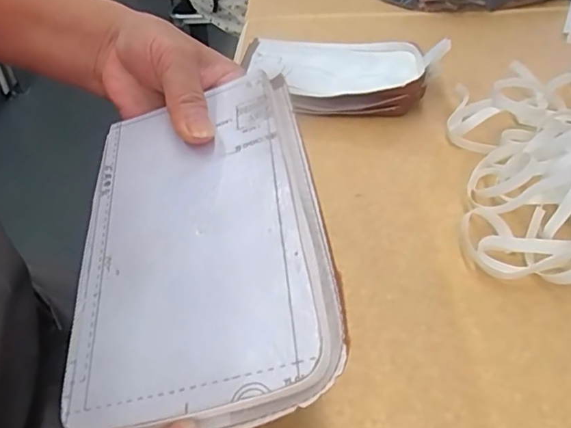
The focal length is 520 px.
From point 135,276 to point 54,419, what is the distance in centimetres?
15.3

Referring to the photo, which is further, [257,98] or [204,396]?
[257,98]

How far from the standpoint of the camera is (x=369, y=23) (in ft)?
2.176

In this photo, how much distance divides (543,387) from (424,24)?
48.8cm

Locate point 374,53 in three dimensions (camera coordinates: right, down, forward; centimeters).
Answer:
(9.6, -17.4, 55.4)

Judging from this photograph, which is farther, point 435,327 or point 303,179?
point 435,327

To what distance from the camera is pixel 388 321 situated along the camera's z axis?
0.327 metres

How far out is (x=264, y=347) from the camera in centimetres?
20.9

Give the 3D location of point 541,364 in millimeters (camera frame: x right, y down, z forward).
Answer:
(144, 83, 301)

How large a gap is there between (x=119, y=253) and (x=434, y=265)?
20.7cm

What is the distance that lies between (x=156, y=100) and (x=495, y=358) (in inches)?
9.90

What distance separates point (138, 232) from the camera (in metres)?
0.266

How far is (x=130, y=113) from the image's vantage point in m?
0.319

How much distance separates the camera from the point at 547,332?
316mm

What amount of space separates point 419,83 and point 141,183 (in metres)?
0.290

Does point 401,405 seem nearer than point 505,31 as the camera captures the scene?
Yes

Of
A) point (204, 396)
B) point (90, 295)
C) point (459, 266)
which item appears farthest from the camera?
point (459, 266)

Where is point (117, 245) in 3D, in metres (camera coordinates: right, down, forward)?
(-0.085, 0.016, 0.265)

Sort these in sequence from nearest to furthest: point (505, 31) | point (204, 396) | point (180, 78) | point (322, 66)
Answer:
point (204, 396), point (180, 78), point (322, 66), point (505, 31)

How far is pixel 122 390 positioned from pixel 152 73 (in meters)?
0.171

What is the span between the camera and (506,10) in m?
0.655

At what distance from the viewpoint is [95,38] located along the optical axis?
328 mm

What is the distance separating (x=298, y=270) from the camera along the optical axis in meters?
0.221
